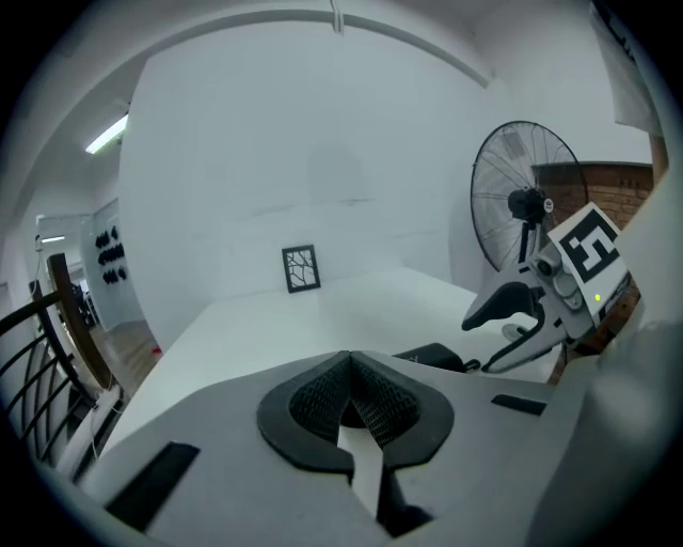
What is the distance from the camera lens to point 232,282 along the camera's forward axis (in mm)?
515

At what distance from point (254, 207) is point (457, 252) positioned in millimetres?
951

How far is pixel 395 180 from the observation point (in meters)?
0.586

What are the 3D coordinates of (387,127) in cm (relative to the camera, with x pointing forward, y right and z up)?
(52.3, 17.5, 60.1)

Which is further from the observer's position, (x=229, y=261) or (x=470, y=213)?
(x=470, y=213)

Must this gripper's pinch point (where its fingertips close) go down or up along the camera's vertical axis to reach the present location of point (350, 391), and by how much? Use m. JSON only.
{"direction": "down", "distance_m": 0.027}

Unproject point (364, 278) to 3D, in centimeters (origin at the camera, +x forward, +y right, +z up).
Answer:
(59.5, 7.0, -2.1)

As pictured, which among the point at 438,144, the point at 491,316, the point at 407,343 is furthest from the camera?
the point at 438,144

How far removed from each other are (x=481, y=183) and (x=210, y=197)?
104.1cm

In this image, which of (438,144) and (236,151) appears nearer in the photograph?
(236,151)

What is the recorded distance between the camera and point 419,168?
1.969ft

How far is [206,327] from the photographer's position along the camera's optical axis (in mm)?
348

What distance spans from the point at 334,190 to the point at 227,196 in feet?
1.236

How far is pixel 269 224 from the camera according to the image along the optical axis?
1.684ft

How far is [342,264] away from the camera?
1.992ft

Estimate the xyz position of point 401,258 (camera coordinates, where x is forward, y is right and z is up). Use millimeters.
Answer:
(669, 241, 63)

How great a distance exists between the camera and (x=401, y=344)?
0.259 metres

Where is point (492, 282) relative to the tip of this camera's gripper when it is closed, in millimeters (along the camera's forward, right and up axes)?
(58, 184, 40)

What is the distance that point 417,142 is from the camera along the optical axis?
569 millimetres

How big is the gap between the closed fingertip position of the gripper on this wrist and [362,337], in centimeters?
19.7

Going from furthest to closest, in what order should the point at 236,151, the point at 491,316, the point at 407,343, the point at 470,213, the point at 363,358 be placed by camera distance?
the point at 470,213 > the point at 236,151 > the point at 407,343 > the point at 491,316 > the point at 363,358

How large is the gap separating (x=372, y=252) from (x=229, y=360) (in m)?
0.562

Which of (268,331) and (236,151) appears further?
(236,151)

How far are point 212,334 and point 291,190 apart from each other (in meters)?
0.497

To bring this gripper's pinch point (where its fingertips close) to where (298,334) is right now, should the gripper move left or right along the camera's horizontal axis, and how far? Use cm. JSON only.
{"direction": "left", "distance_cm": 10.7}

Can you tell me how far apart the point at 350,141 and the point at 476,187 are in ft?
1.762

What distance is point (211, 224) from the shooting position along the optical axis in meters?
0.456
